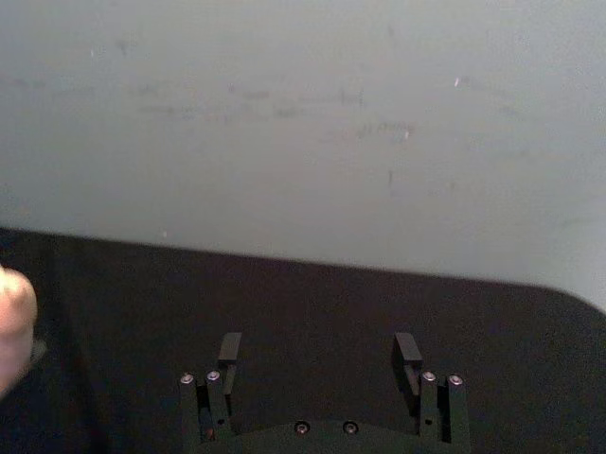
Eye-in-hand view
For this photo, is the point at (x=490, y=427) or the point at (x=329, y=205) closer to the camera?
The point at (x=490, y=427).
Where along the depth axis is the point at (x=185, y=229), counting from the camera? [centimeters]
43.8 cm.
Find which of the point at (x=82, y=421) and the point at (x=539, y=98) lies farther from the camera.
The point at (x=539, y=98).
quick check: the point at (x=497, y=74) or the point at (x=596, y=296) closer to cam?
The point at (x=497, y=74).
